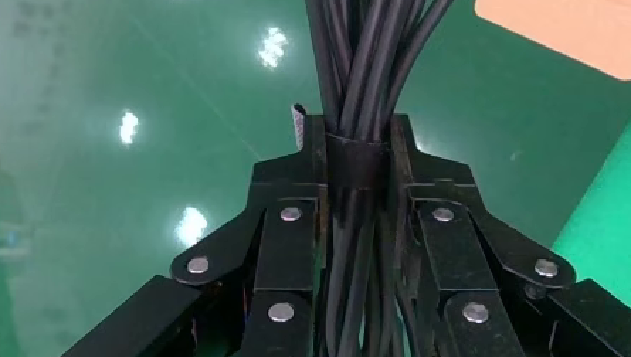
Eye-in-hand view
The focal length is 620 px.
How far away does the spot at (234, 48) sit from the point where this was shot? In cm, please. About 80.8 centimeters from the camera.
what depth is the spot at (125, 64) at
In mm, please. 1062 millimeters.
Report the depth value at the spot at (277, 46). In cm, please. Roughly 74.0 centimeters from the viewpoint.
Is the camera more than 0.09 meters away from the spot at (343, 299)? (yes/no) Yes.
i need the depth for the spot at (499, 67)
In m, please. Around 0.514 meters.
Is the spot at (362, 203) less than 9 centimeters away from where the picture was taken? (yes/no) No.
